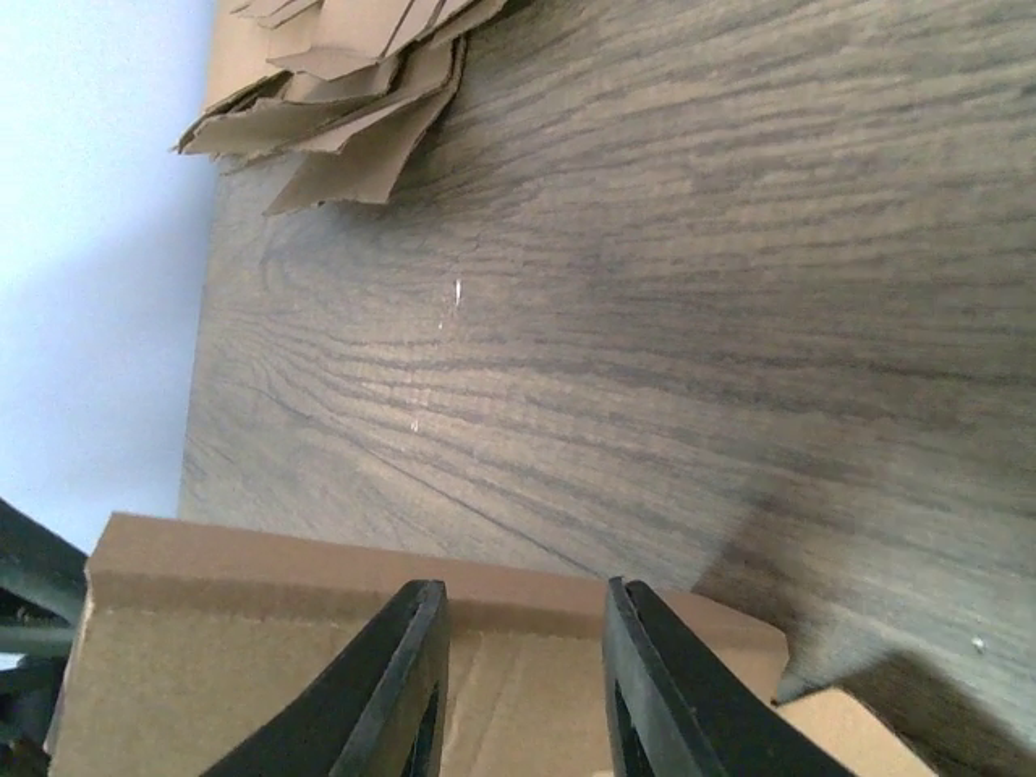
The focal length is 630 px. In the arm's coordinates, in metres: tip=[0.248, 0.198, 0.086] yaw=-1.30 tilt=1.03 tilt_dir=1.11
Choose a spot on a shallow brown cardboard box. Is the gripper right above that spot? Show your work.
Shallow brown cardboard box: pixel (211, 622)
Where the gripper would land: (792, 577)
Gap right in the image ≈ -0.023 m
Gap up in the image ≈ 0.000 m
Image right, in the arm's axes = (cos(yaw), sin(yaw)) = (cos(-1.30), sin(-1.30)) = (0.267, -0.964)
Image up, in the arm's axes = (-sin(yaw), cos(yaw)) = (0.964, 0.267)
Move = gap right × image right + gap up × image up = -0.023 × (0.267, -0.964) + 0.000 × (0.964, 0.267) = (-0.006, 0.022) m
New position = tip + move = (0.248, 0.198) + (-0.006, 0.022) = (0.242, 0.220) m
Length of the move = √((-0.006)² + 0.022²) = 0.023 m
Lined up (within 0.02 m)? 0.023 ≥ 0.02, so no
